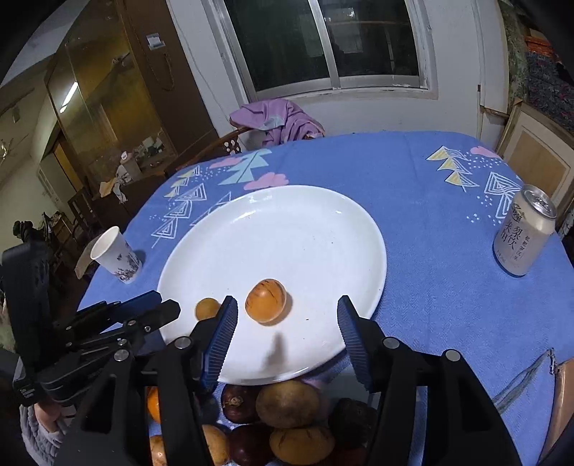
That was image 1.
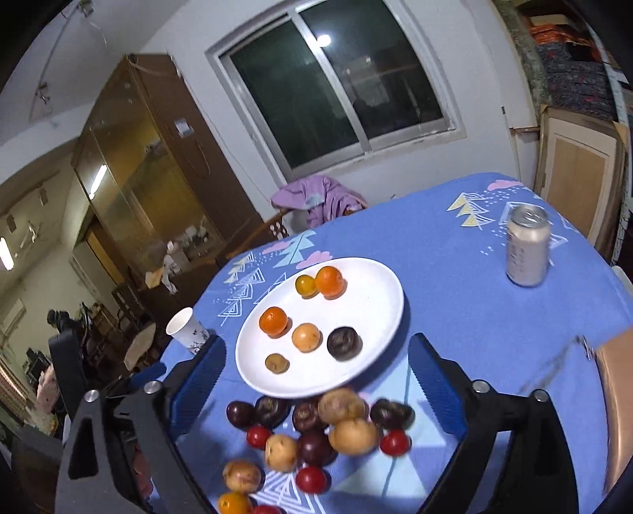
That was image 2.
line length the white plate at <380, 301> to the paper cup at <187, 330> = 346 millimetres
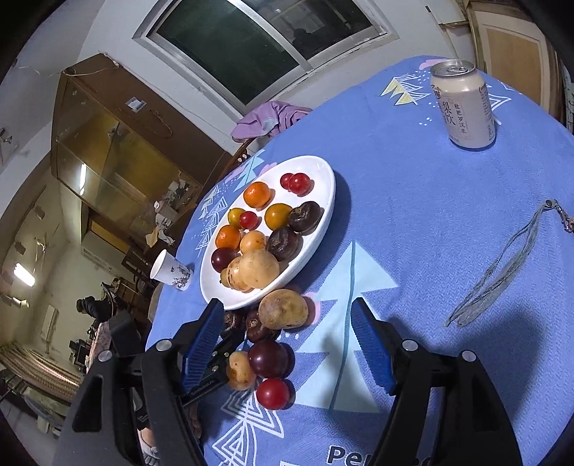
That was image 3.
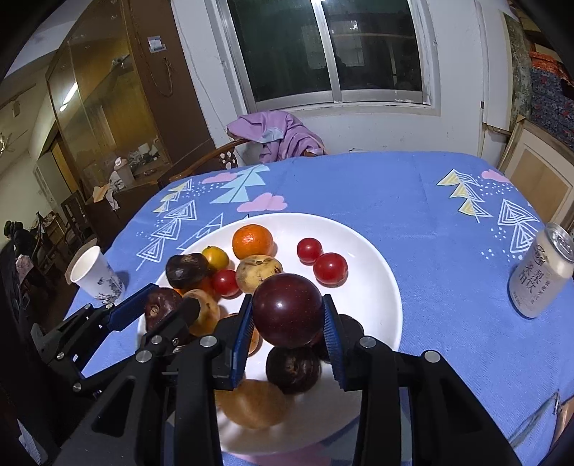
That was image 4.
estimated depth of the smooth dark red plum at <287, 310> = 98 millimetres
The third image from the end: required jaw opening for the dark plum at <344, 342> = 41 millimetres
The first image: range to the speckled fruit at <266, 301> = 184 millimetres
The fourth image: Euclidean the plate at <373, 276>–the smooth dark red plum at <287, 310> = 121 millimetres
